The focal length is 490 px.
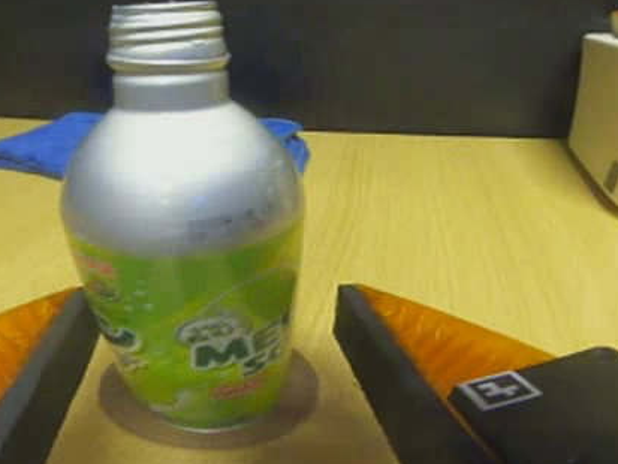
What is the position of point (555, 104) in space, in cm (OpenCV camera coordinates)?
(30.7, -15.7, 52.4)

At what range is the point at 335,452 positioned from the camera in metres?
0.17

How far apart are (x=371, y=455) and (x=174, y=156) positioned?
14.5 cm

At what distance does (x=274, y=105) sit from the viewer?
1.909 ft

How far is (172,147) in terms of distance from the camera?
0.354 feet

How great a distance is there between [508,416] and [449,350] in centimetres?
3.6

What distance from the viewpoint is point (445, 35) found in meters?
0.51

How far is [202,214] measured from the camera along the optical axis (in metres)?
0.11

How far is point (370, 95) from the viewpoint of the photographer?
1.817 feet

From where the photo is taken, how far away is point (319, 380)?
8.19 inches

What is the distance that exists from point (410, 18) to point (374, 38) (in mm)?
50

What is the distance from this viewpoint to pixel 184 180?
0.351ft

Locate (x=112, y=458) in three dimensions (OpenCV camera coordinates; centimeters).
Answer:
(-6.7, 10.2, 15.9)

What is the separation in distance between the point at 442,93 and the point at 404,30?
9.3 cm

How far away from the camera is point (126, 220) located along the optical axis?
10.6 cm

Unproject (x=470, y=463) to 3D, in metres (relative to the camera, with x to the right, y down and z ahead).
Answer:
(0.030, 0.046, 0.073)
